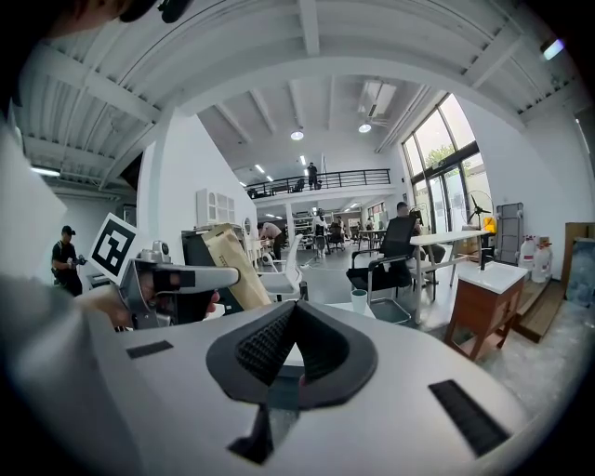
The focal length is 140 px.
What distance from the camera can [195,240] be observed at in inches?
45.69

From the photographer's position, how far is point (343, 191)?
6.127m

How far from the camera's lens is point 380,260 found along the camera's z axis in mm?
957

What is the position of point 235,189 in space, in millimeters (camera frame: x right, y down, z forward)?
(-1777, -1264, 3684)

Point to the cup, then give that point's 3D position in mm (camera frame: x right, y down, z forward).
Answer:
(360,302), at (295, 330, 603)

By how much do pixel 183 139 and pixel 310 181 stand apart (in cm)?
549.2

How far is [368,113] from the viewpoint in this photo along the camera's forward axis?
12.051ft

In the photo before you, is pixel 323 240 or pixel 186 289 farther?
pixel 323 240

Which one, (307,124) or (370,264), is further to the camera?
(307,124)

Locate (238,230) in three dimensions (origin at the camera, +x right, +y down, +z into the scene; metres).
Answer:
(-0.624, -0.039, 1.393)

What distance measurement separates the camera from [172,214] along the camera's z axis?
176.1 cm

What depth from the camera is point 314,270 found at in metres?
3.208

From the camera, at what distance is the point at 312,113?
500.4 cm

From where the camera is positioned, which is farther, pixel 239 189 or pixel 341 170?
pixel 341 170

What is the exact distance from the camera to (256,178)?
7.127 meters

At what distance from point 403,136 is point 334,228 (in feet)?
16.046

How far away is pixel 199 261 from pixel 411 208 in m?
6.727

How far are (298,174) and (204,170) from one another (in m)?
5.070
